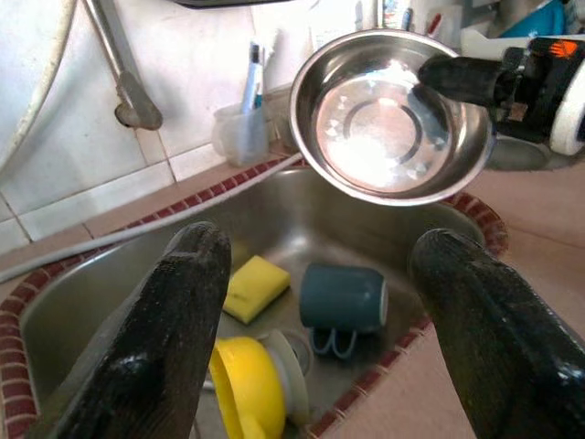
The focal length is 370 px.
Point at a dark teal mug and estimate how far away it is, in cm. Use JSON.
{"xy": [343, 297], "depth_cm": 41.5}
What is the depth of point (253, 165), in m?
0.54
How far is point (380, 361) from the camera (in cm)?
22.9
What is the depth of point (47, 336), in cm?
33.7
